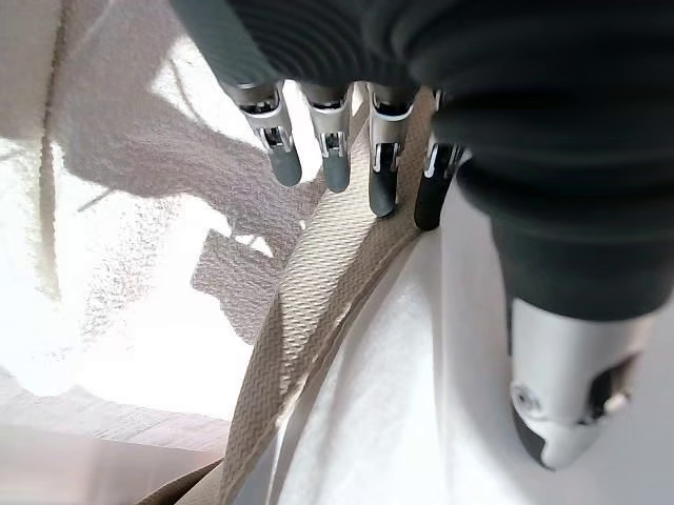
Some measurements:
1. How far does the spot at (328,316) lie from the point of view of this shot (mm)?
Judging by eye, the spot at (328,316) is 139 mm from the camera.
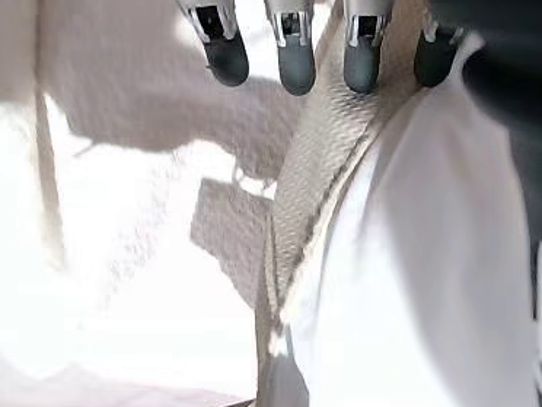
2. How far does the spot at (437,66) lie from the point of view of this shot (mm)?
Judging by eye, the spot at (437,66) is 138 mm from the camera.
